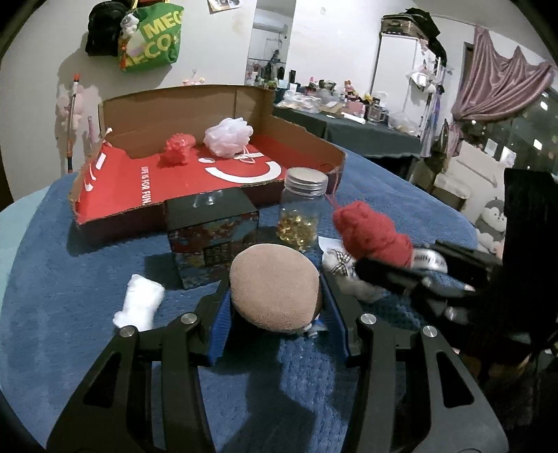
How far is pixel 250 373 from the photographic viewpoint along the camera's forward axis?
11.5cm

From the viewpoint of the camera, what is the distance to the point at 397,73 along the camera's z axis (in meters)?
1.38

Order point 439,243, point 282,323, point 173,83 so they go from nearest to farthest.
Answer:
point 282,323, point 439,243, point 173,83

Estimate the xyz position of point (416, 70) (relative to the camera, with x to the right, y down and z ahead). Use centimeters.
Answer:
(120.7, -132.1, 121.5)

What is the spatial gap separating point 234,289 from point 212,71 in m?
1.34

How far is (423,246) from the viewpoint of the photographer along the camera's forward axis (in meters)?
0.14

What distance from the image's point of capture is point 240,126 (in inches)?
14.55

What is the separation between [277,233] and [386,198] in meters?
0.24

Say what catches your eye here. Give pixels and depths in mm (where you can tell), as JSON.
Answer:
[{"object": "white bath pouf", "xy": [228, 136], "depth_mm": 361}, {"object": "glass jar", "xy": [302, 216]}, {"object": "red mesh ball", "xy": [176, 150]}, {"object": "red cardboard tray", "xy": [181, 181], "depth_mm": 294}, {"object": "patterned dark box", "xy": [215, 237], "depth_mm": 147}, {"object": "small fluffy toy", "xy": [342, 268], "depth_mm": 183}]

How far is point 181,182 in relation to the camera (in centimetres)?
29.1

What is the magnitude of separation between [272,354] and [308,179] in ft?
0.47

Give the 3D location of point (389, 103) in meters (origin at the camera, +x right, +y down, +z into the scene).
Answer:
(1.037, -1.101, 1.579)

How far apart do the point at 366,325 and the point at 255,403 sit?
3.60 inches

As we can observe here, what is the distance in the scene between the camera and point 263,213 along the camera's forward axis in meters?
0.26

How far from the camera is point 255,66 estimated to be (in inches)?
43.59

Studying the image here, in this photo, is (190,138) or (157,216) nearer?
(157,216)

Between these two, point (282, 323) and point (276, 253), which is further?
point (276, 253)

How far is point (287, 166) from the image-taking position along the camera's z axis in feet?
1.26
